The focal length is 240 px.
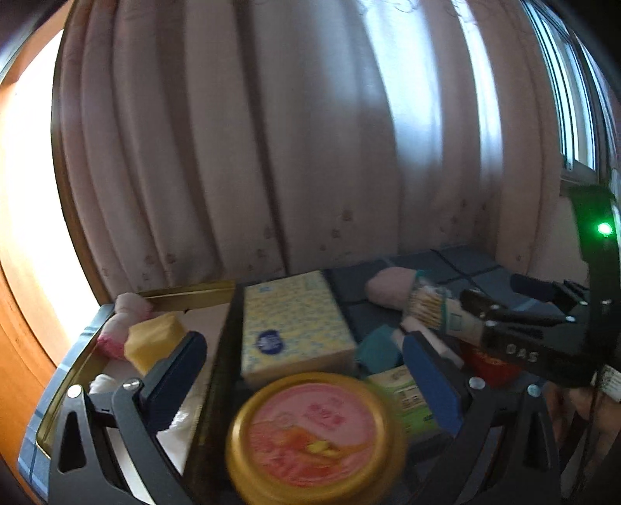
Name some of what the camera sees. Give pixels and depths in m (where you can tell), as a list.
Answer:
- pink rolled towel (124, 319): 0.234 m
- yellow tissue box (291, 323): 0.202 m
- white roll (105, 383)
- round gold tin (316, 439): 0.107 m
- yellow sponge (153, 340): 0.173 m
- gold-rimmed tray (190, 293): 0.298 m

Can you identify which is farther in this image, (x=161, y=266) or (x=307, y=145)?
(x=161, y=266)

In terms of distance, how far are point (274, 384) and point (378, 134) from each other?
1.088ft

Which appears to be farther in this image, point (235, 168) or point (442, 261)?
point (442, 261)

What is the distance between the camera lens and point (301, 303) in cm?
22.4

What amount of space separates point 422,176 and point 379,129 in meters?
0.113

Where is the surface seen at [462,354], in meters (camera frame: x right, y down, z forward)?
(0.154, 0.087, 0.182)

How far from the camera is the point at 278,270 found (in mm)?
393

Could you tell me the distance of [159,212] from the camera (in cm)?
29.4

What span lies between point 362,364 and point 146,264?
36.7 cm

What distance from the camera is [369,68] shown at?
23.8 cm

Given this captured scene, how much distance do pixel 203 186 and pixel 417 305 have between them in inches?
12.28

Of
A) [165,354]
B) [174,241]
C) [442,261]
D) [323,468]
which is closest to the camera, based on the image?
[323,468]

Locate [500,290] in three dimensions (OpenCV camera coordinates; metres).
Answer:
(0.292, 0.037, 0.263)

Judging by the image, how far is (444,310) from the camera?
0.631 ft

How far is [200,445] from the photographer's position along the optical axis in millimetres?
111

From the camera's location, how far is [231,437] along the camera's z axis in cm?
11.1

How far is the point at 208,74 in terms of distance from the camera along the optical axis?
0.217 meters
